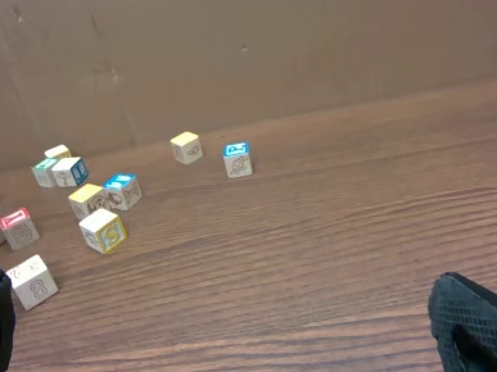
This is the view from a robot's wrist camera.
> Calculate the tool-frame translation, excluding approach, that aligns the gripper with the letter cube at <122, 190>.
12.6cm to the left and 17.8cm down
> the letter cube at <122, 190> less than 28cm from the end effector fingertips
no
